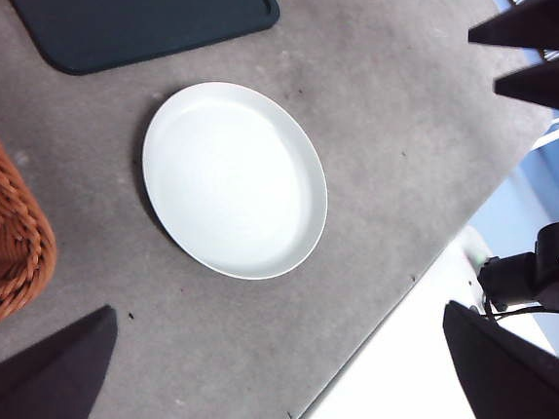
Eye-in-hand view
How far is pixel (x=176, y=295) from pixel (x=279, y=237), in cm?

Roughly 11.4 centimeters in a straight line.

Compute the norm of the vector from pixel (x=344, y=50) to pixel (x=471, y=203). (Unit: cm)

That's roughly 27.9 centimeters.

How far is pixel (x=199, y=367) from me, looking through this camera, in cm?

Roughly 34.4 centimeters from the viewpoint.

